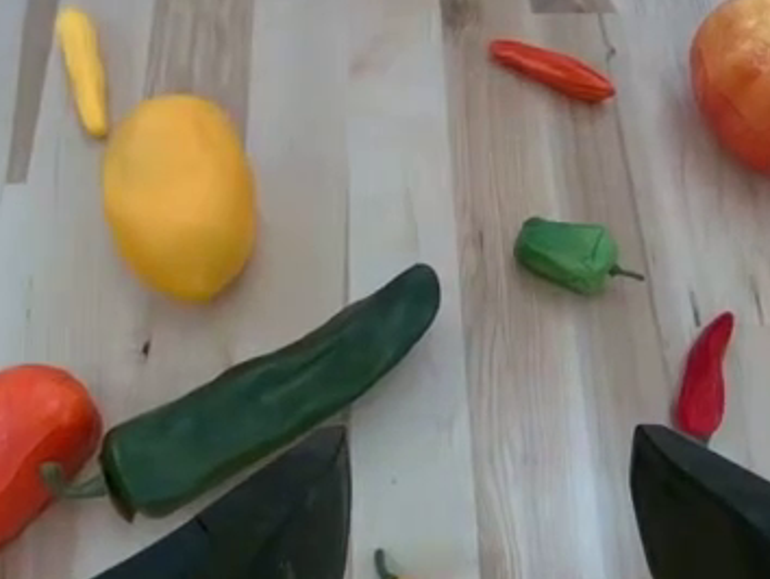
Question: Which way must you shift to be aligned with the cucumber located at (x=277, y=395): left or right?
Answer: Left.

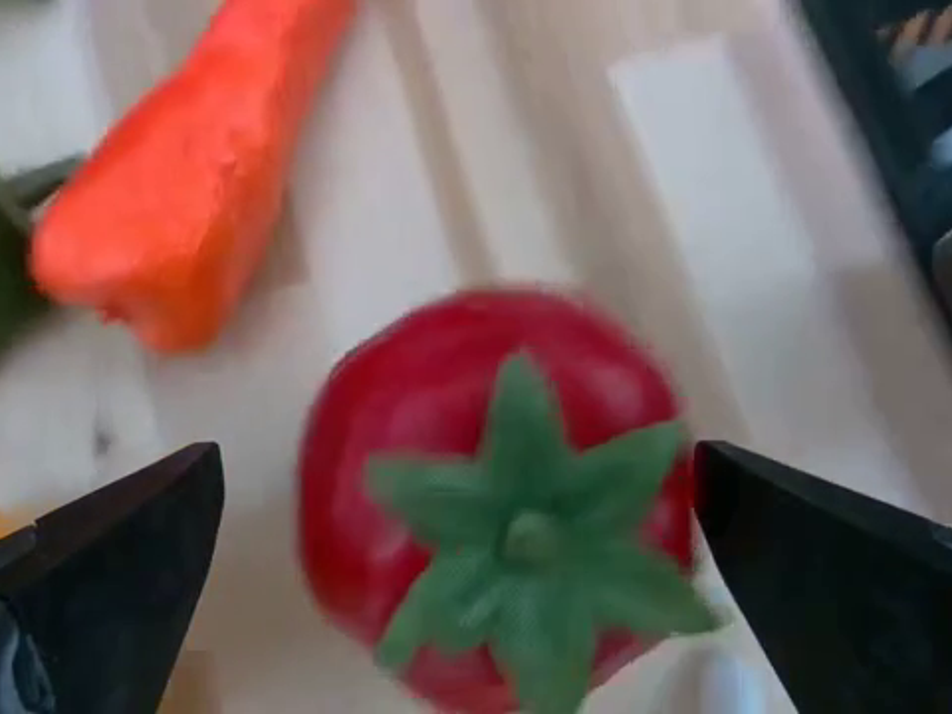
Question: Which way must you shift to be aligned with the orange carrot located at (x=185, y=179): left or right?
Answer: Left.

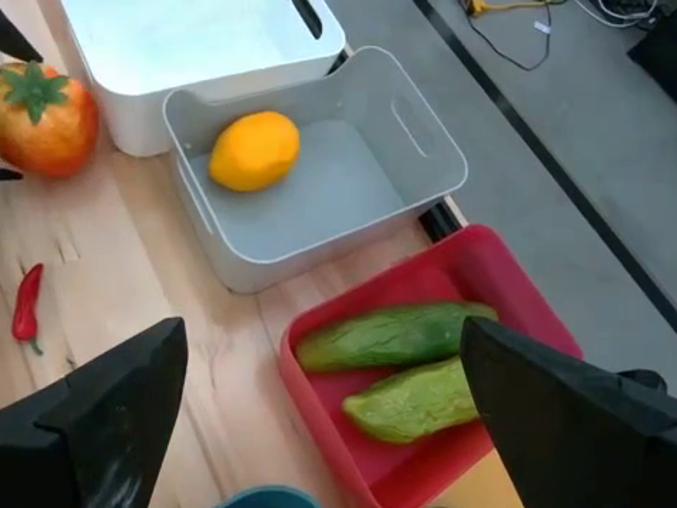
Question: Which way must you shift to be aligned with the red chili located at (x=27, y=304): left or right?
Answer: Left.

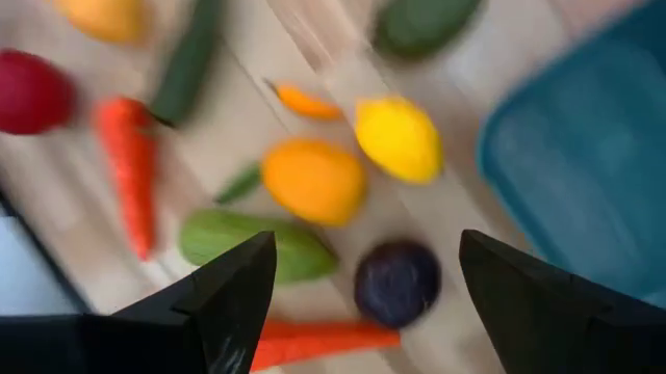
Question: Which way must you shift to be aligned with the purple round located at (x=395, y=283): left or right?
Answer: Right.

